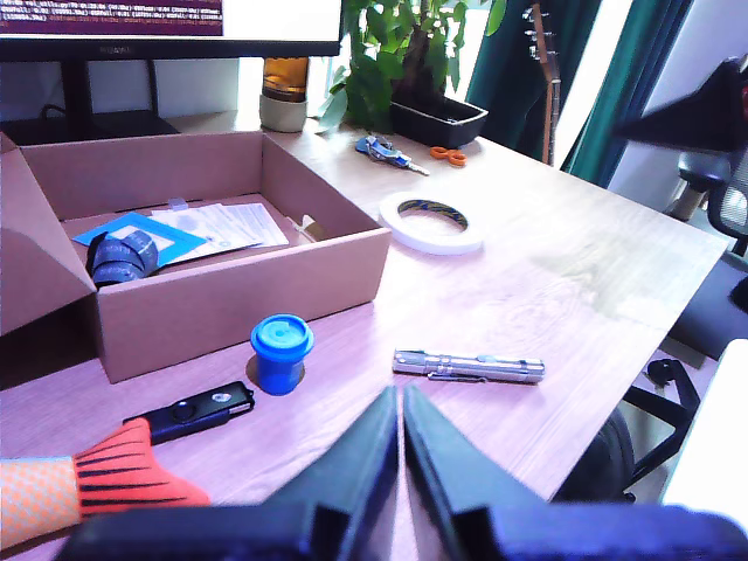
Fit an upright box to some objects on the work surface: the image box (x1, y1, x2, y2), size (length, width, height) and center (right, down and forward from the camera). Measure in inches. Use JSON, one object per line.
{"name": "blue plastic container", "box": [250, 314, 314, 395], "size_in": [1.4, 1.2, 1.7], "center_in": [-2.3, 2.0, 13.0]}

